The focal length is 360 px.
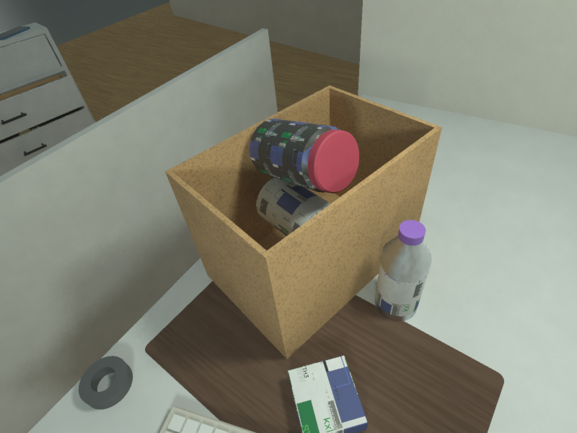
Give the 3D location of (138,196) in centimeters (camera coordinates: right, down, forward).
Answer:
(-36.5, -4.8, 87.3)

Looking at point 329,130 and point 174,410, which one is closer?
point 329,130

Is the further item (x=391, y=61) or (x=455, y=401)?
(x=391, y=61)

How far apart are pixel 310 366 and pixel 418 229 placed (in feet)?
0.71

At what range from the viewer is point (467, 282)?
553mm

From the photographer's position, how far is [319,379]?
44.1 centimetres

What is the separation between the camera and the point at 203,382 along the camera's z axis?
48.0 centimetres

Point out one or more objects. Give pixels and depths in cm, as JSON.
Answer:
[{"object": "bottle", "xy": [402, 273], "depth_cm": 44.0}, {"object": "box", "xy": [327, 397], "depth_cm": 42.6}, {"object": "jar", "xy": [305, 154], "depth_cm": 41.2}]

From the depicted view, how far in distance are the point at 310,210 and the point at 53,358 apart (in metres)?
0.74

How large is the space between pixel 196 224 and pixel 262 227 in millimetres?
177

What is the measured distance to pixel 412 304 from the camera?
49.0 centimetres

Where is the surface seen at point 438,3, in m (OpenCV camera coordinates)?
(0.322, -0.458, 0.774)

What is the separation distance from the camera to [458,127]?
0.85 m

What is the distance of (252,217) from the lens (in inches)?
23.70

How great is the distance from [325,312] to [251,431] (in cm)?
17.3

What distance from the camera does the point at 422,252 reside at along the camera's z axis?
1.424 ft

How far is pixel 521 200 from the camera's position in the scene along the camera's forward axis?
2.184 feet

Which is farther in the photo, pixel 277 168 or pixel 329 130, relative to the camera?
pixel 277 168
